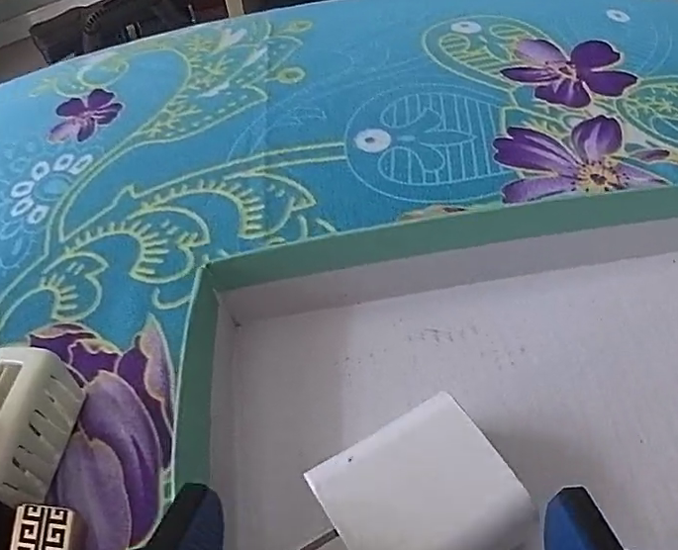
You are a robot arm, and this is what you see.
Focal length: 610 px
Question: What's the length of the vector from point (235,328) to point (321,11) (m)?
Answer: 0.217 meters.

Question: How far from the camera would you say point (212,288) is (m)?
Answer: 0.187 meters.

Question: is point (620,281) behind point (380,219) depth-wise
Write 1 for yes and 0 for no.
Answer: 0

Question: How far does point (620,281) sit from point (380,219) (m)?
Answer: 0.090 meters.

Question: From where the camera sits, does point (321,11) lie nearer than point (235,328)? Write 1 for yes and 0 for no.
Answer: 0

